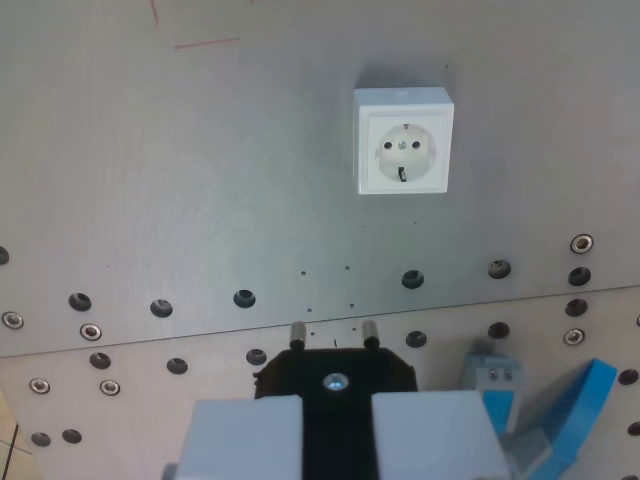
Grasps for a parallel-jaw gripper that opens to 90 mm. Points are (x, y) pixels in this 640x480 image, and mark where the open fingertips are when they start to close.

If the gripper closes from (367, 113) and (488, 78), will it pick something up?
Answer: No

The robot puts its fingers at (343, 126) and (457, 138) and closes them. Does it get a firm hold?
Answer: Yes

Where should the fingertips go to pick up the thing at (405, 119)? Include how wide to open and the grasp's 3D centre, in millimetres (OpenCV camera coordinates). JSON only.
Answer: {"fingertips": [[340, 137], [460, 137]], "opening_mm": 82, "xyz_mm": [55, -76, 419]}

